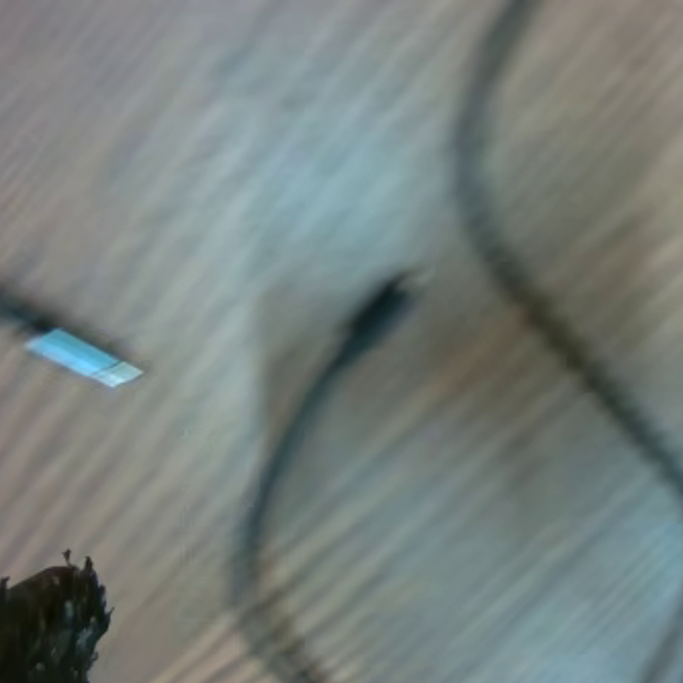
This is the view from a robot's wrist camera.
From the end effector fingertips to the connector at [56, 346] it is 17 centimeters.
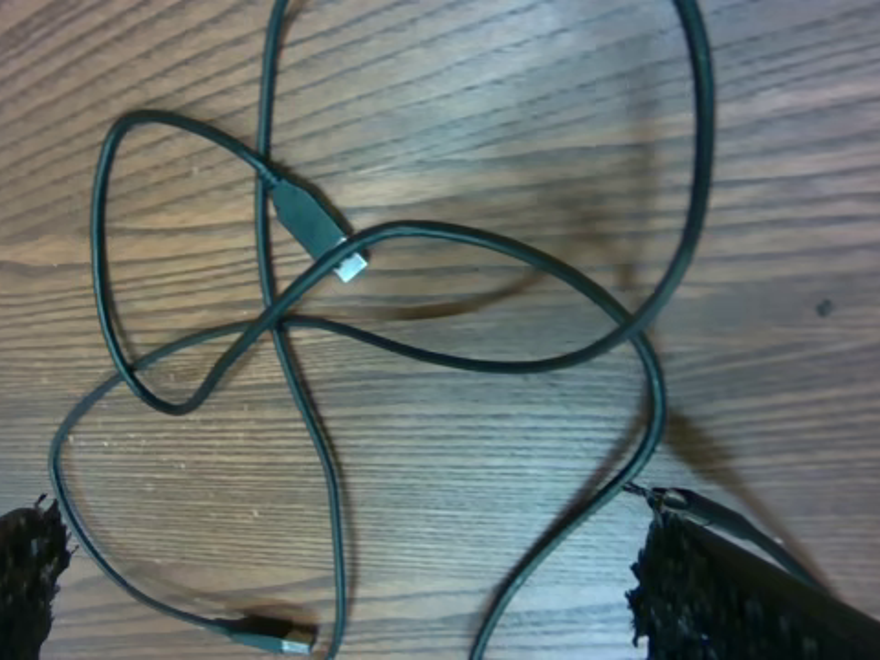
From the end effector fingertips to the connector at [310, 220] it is 13 centimeters.
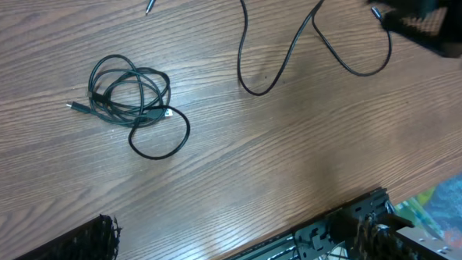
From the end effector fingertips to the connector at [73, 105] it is 40 centimeters.
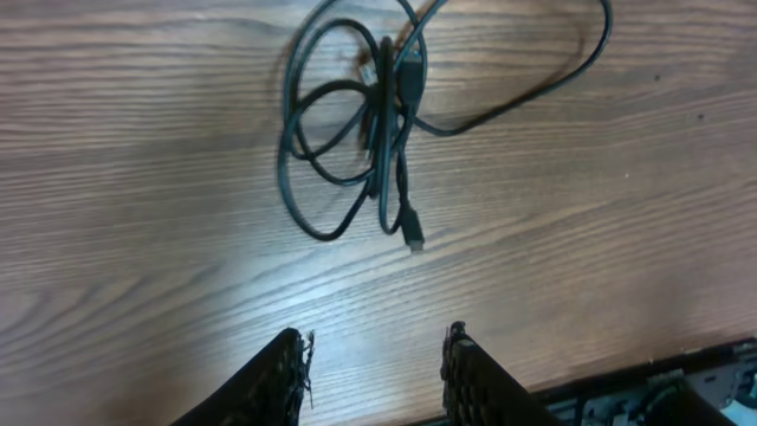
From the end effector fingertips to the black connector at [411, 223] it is 21 centimeters.
